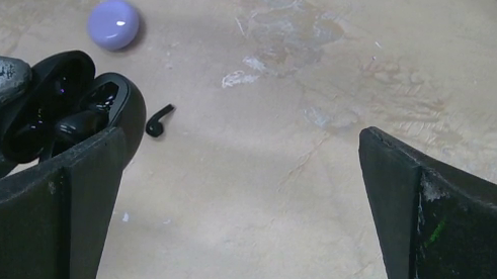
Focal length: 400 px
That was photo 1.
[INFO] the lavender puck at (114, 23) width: 4.8 centimetres
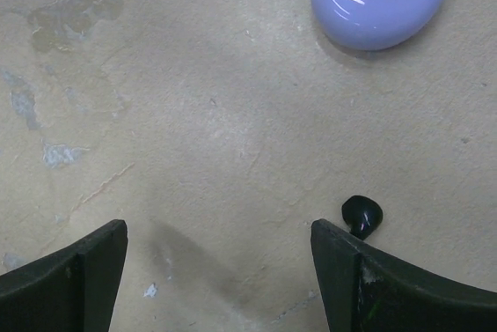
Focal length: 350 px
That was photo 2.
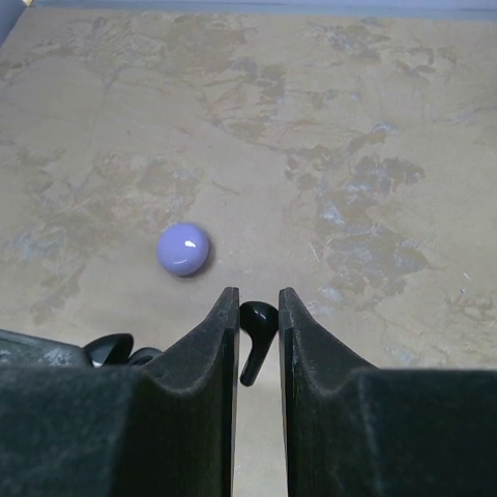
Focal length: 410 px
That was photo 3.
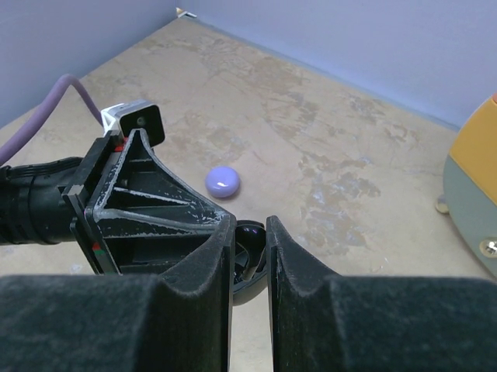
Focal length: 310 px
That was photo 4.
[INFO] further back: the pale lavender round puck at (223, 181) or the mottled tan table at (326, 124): the mottled tan table
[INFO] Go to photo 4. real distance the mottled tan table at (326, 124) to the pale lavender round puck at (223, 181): 21.0 centimetres
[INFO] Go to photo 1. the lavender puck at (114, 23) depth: 36.6 centimetres
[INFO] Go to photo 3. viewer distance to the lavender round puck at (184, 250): 36.5 centimetres
